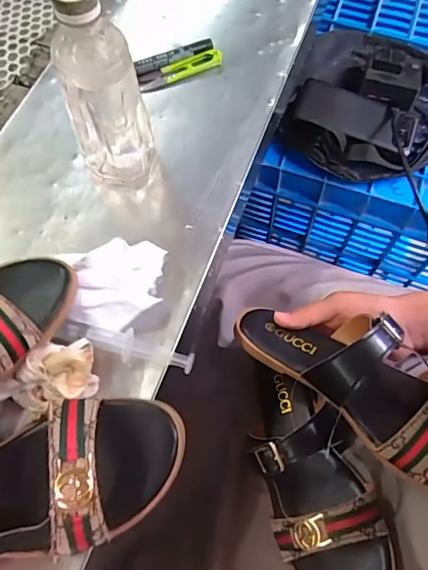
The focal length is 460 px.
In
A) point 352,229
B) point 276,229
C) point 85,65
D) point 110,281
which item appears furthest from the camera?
point 276,229

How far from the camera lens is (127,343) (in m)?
0.369

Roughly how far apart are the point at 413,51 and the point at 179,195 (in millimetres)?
428

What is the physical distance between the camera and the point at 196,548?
0.435m

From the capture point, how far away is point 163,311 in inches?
15.93

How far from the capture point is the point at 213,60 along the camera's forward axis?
50.1cm

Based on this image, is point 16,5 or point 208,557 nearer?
point 208,557

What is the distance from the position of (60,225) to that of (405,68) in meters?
0.465

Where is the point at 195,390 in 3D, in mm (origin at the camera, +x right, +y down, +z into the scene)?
(-18, 117, 525)

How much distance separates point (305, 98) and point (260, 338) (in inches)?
12.82

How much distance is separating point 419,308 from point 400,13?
0.503m

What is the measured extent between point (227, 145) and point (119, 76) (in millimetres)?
143

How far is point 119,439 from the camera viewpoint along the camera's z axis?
34.7cm

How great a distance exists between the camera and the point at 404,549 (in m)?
0.384

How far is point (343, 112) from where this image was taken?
0.567m

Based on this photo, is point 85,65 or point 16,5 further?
point 16,5

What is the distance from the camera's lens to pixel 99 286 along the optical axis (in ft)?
1.312

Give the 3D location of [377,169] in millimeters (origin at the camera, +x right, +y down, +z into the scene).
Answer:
(202, -143, 550)

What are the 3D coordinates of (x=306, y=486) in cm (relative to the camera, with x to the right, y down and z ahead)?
(9.7, 20.6, 47.7)

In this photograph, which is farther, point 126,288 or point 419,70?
point 419,70

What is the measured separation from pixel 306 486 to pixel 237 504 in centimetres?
7.5

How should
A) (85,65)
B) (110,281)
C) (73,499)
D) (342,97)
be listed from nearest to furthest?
(73,499)
(85,65)
(110,281)
(342,97)

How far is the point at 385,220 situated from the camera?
23.14 inches
